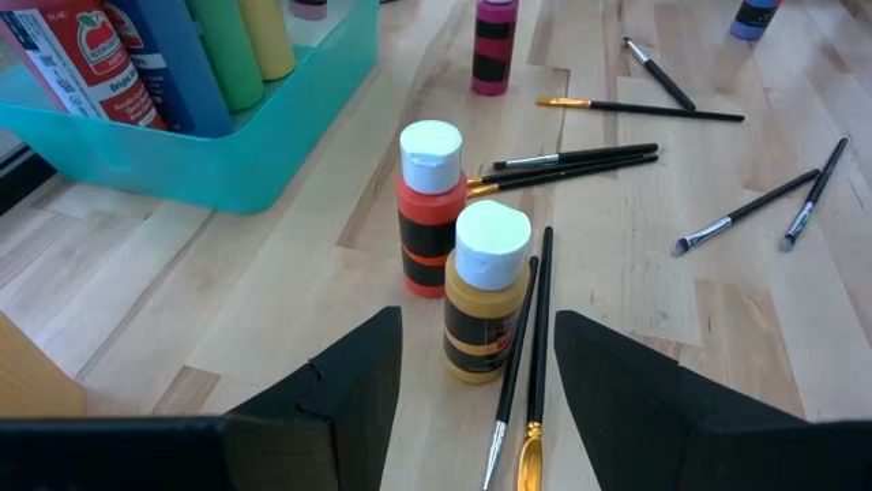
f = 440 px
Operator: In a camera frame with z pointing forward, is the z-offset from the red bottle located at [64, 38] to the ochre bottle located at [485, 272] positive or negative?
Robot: Negative
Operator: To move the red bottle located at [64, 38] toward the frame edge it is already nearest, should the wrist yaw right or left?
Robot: Right
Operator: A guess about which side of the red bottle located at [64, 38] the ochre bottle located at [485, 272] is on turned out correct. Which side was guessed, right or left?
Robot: Right
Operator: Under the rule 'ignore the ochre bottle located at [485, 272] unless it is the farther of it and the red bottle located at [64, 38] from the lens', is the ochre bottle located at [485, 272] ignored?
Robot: Yes
